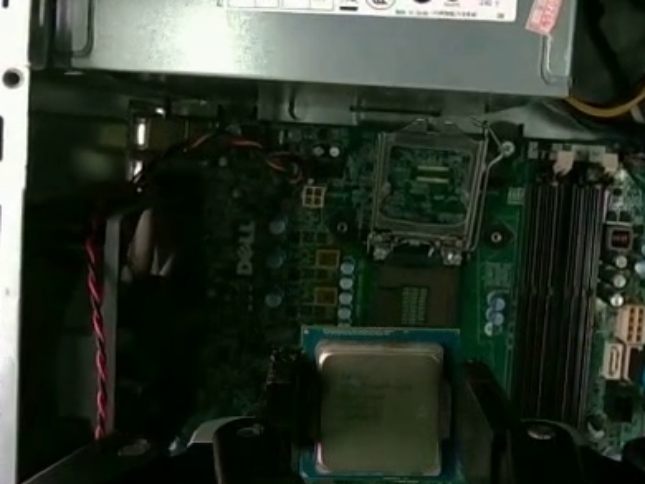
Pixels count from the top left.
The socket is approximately 0.050 m in width.
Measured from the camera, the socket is 0.317 m away.
